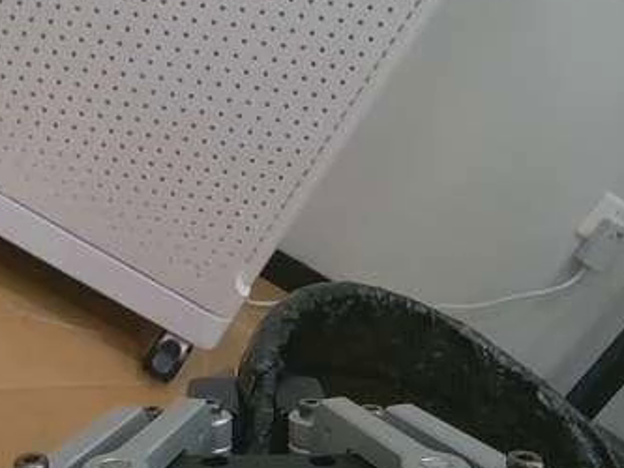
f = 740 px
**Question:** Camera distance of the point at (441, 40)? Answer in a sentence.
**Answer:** The point at (441, 40) is at a depth of 119.8 cm.

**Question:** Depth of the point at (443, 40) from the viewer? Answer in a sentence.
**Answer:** The point at (443, 40) is at a depth of 119.8 cm.

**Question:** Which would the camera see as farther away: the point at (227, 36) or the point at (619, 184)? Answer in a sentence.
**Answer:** In terms of distance to the camera, between the point at (227, 36) and the point at (619, 184) the larger belongs to the point at (619, 184).

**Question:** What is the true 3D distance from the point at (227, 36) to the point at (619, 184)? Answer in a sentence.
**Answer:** The actual distance between the point at (227, 36) and the point at (619, 184) is close to 84.2 cm.

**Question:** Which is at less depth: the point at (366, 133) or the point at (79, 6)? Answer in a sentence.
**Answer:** When the point at (366, 133) and the point at (79, 6) are compared by distance to the camera, the closer is the point at (79, 6).

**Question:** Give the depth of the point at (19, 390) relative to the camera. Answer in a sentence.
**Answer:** The z-distance from the camera to the point at (19, 390) is 65.1 cm.

